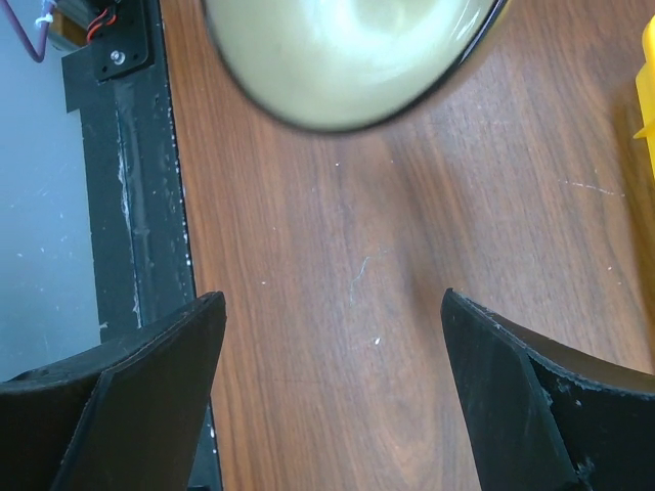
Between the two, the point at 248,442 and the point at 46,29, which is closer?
the point at 248,442

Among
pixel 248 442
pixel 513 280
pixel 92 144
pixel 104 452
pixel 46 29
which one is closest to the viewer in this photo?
pixel 104 452

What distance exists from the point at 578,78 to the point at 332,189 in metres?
0.204

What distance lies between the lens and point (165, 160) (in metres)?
0.395

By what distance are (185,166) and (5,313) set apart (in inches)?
10.48

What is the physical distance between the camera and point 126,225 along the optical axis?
1.308 feet

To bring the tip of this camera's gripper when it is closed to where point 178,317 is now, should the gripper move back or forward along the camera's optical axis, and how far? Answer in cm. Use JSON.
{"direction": "back", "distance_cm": 3.7}

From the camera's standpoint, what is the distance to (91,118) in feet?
1.387

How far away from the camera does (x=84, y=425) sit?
0.067 meters

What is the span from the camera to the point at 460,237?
31.0 centimetres

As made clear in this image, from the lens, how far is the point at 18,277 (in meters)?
0.433

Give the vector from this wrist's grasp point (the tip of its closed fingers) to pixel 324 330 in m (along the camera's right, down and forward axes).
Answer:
(-0.008, 0.048, 0.187)

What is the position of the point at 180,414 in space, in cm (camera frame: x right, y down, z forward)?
(-4.1, 4.4, 10.7)

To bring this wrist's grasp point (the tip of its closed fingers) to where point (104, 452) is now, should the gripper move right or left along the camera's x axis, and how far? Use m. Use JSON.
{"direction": "left", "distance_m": 0.041}

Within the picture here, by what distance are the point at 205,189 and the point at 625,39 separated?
359 mm

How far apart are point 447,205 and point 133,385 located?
274 millimetres

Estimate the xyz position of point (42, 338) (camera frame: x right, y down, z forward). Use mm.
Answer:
(-308, 91, 418)

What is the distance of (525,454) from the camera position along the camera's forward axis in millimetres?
83

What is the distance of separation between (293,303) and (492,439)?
10.12 inches

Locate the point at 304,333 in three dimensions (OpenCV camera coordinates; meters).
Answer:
(-0.026, 0.070, 0.341)

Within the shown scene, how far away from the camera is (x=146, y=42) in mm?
405

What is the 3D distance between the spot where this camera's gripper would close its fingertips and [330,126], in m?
0.068

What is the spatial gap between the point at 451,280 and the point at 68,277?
0.382 m

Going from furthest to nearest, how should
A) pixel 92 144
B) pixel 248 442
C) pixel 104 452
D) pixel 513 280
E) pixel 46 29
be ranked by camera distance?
1. pixel 46 29
2. pixel 92 144
3. pixel 248 442
4. pixel 513 280
5. pixel 104 452

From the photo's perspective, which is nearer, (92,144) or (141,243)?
(141,243)

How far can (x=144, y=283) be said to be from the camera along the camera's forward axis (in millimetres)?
388

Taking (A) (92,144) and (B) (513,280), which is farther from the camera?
(A) (92,144)
